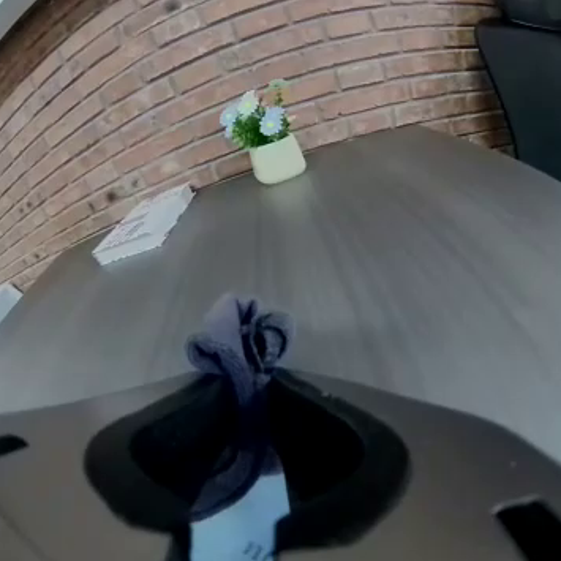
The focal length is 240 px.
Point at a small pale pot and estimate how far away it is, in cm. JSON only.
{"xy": [277, 160], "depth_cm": 43.5}
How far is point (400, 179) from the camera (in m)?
0.31
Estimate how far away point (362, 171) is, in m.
0.37
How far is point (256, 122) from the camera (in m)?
0.39
